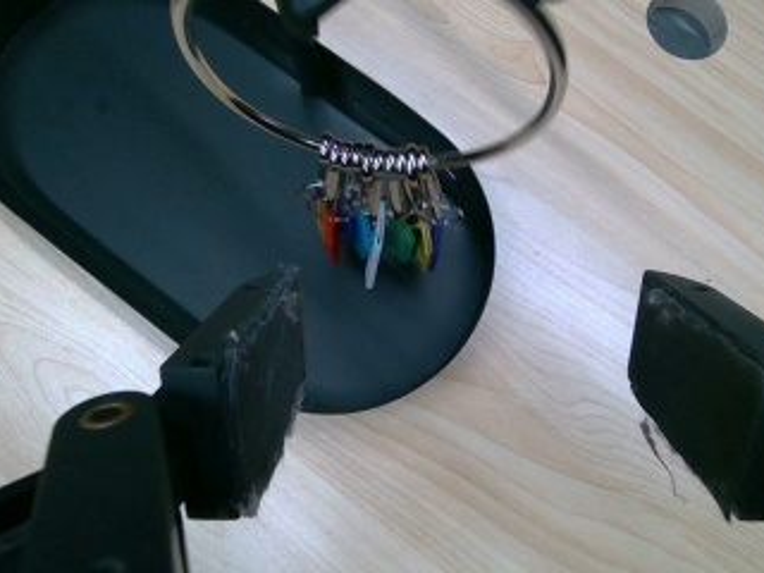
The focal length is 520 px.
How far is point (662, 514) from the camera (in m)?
0.257
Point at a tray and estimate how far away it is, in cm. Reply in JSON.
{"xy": [101, 142], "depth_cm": 27.4}
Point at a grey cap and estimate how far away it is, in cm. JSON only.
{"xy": [684, 25], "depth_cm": 31.0}
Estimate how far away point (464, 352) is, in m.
0.265
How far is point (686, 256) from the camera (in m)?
0.283
